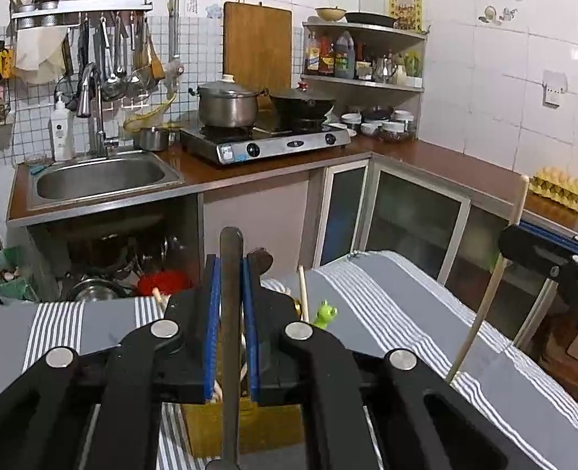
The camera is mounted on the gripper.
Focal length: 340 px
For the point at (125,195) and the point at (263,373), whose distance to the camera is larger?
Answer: point at (125,195)
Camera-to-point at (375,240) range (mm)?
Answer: 1743
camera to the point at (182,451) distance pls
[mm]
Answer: 321
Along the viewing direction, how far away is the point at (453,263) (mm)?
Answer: 1406
